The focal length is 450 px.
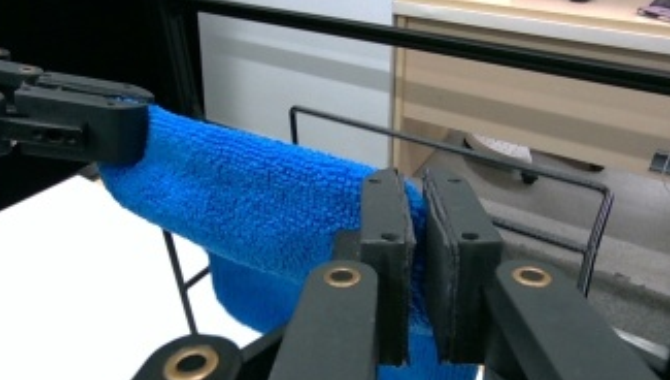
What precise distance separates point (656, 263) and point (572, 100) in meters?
0.62

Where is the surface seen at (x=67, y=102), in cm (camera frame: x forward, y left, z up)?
(16.2, 9.3, 3.1)

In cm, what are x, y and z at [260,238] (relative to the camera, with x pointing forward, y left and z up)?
(14.9, 2.4, -1.6)

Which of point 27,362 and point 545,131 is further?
point 545,131

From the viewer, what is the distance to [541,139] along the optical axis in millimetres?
1333

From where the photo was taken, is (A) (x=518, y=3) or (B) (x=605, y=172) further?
(B) (x=605, y=172)

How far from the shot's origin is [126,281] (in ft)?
1.76

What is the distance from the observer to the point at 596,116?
1201 mm

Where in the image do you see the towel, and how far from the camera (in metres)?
(248,203), 0.152 metres

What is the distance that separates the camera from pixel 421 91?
4.945 ft

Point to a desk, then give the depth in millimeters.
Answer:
(660, 42), 993 millimeters

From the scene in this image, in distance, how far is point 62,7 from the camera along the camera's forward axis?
4.628 ft

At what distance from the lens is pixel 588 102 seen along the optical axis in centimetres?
119.6

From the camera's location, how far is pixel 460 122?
4.825 feet

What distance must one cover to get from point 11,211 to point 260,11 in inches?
34.53

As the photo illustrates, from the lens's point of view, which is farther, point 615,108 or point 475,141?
point 475,141

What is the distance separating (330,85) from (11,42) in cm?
96.4

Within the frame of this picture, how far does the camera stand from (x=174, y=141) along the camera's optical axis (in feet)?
0.57

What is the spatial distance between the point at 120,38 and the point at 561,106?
1.45 m
